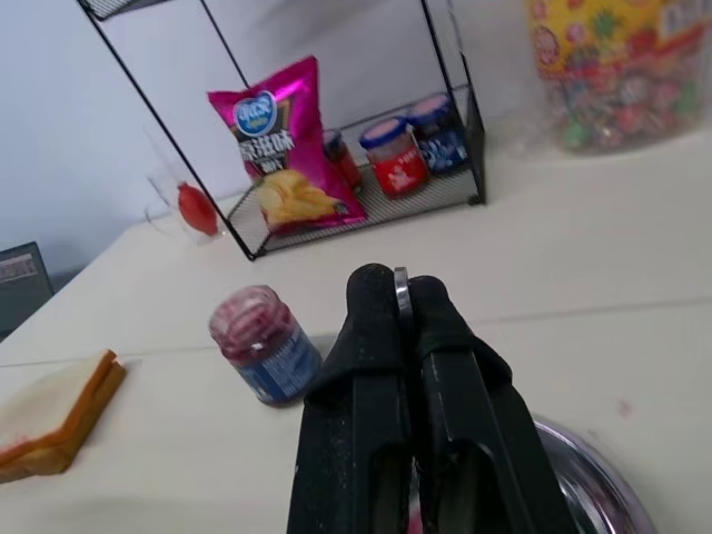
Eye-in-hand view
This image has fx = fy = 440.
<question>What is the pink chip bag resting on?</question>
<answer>A black wire rack</answer>
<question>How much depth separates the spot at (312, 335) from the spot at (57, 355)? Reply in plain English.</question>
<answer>204 millimeters behind.</answer>
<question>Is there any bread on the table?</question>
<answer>Yes, there is bread at the left side of the table.</answer>
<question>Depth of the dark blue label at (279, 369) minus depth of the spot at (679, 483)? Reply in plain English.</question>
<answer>Around 116 millimeters deeper.</answer>
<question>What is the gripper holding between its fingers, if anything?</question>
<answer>It appears to be holding a thin metal object, with a silver edge showing between the fingertips.</answer>
